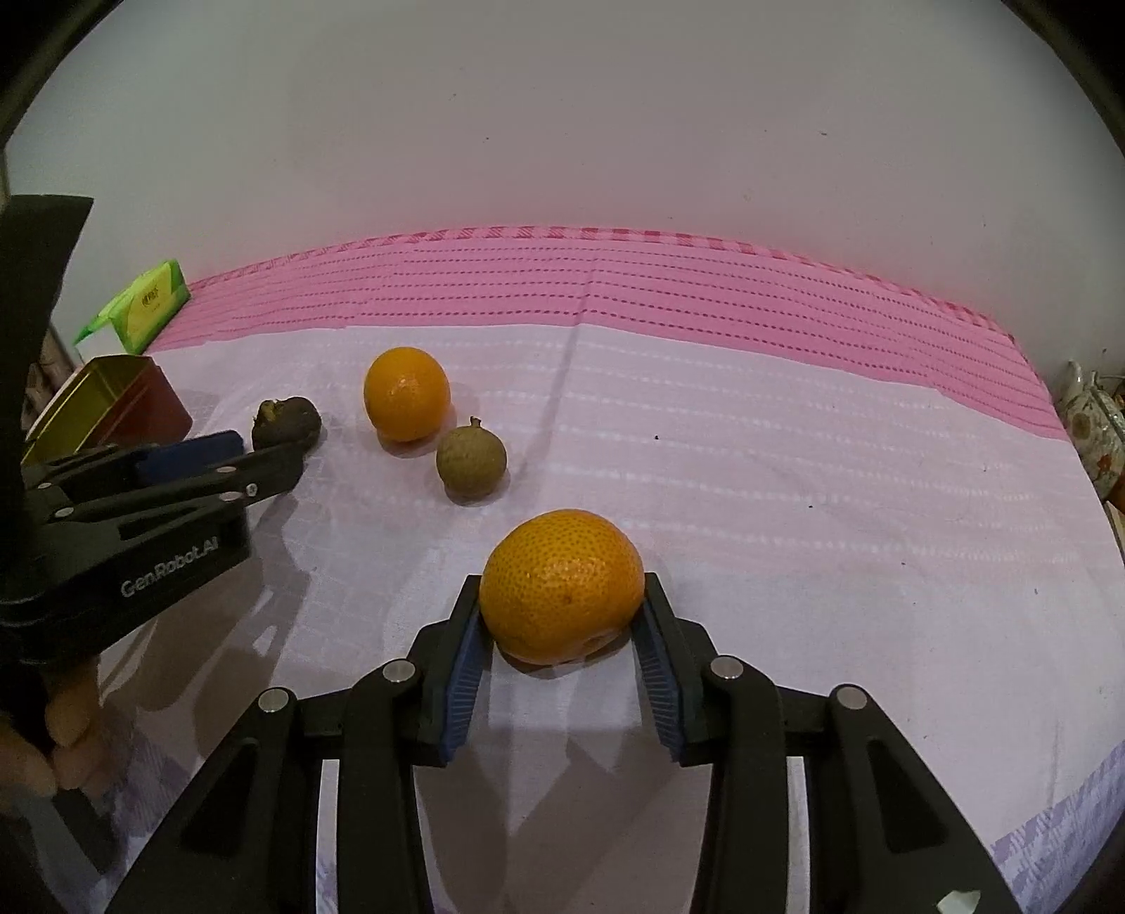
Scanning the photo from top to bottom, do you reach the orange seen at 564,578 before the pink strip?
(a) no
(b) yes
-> a
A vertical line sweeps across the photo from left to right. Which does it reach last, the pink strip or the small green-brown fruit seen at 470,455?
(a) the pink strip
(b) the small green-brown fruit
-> a
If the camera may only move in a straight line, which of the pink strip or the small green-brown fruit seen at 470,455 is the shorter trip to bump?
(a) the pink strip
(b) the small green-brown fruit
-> b
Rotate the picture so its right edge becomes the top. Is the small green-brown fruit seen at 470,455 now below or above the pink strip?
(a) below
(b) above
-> a
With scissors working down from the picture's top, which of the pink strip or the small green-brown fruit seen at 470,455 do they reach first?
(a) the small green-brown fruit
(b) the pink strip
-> b
